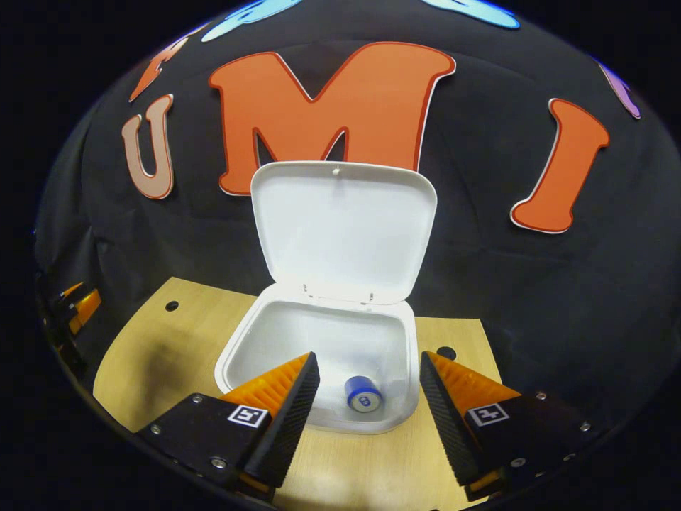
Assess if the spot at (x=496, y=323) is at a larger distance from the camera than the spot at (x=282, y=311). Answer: Yes
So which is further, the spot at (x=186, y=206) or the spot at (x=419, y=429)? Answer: The spot at (x=186, y=206) lies farther out.
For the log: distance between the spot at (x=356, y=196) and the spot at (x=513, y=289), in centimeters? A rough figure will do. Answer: Roughly 47 cm in a straight line.
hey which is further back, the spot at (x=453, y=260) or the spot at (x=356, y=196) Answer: My answer is the spot at (x=453, y=260).
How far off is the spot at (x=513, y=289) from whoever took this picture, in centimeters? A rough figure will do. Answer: Approximately 42 cm.
